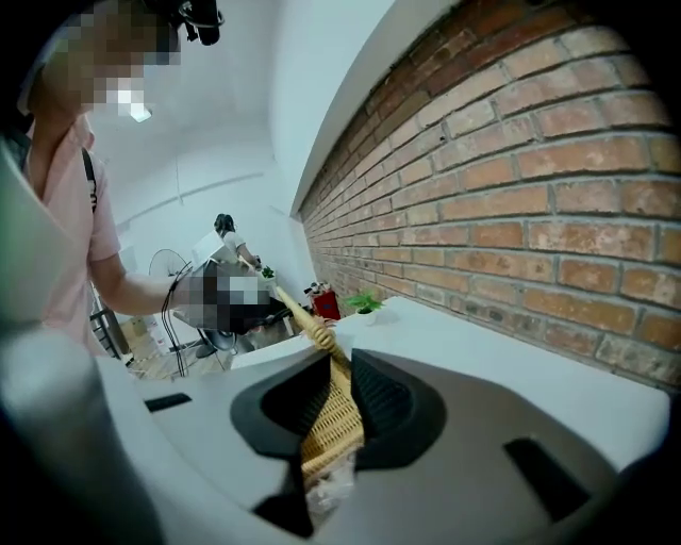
[request] Say the depth of the spot at <248, 216>.
Options: 0.90 meters | 3.98 meters | 8.39 meters | 1.89 meters
[reply] 1.89 meters
[request] Roughly how much farther back than the spot at <293, 377> is the spot at <244, 143>?
Options: 1.67 meters | 0.91 meters | 3.06 meters
[reply] 1.67 meters
[request] What is the distance between the camera and the spot at <319, 285>?
Options: 0.57 meters | 1.58 meters | 0.95 meters
[reply] 1.58 meters
[request] What's the distance from my viewpoint to the spot at <264, 190>?
Options: 2.90 meters | 1.91 meters | 1.26 meters | 0.83 meters
[reply] 1.91 meters
[request] depth of the spot at <424, 253>
Options: 0.22 meters | 0.43 meters
[reply] 0.43 meters
[request] How far off is the spot at <209, 258> from whoever took this picture?
Options: 0.21 meters | 0.10 meters
[reply] 0.21 meters
